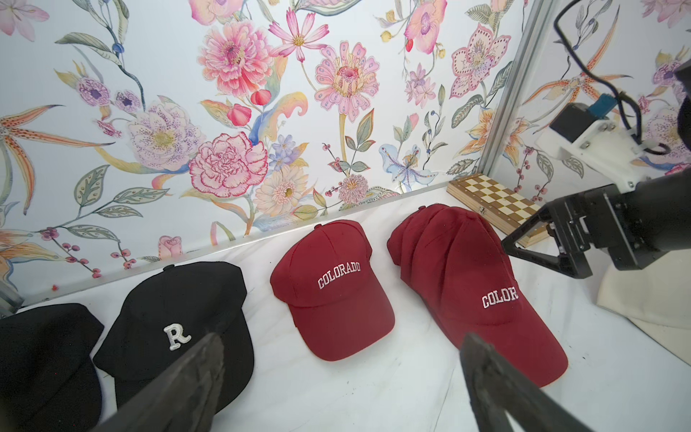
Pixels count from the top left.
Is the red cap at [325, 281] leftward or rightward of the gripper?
left
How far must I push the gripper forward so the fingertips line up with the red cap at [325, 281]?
23.5cm
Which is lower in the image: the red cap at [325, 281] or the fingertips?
the fingertips
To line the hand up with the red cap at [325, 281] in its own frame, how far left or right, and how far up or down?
left by 2.7cm and down by 18.1cm
